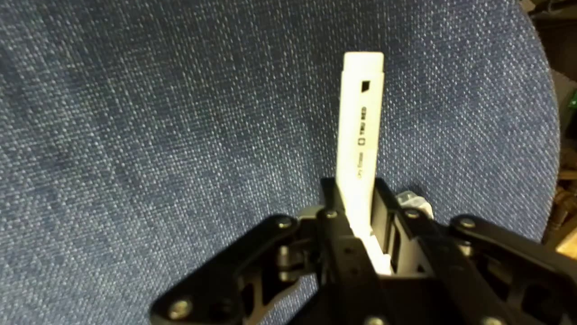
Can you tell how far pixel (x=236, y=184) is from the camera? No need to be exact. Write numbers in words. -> twenty-four centimetres
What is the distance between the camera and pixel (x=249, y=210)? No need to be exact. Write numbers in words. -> twenty-five centimetres
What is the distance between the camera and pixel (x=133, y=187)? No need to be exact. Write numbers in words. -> twenty-two centimetres
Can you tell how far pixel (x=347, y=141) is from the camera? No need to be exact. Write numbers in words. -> fifteen centimetres
